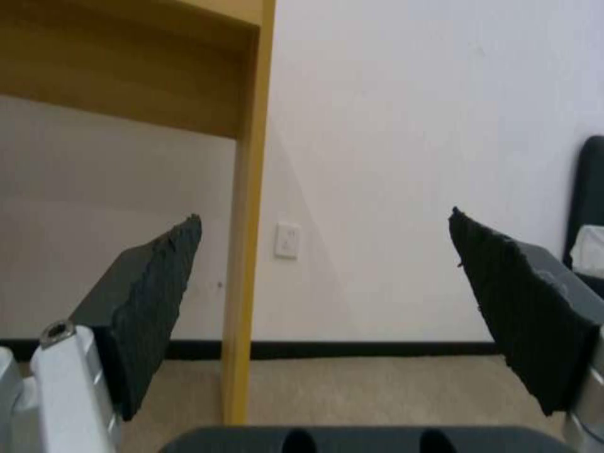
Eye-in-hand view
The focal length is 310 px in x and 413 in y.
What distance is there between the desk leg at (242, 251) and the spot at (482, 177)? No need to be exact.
115 centimetres
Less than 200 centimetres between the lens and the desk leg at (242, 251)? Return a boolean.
True
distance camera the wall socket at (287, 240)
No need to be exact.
111 centimetres
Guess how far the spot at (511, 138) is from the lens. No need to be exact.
133 centimetres
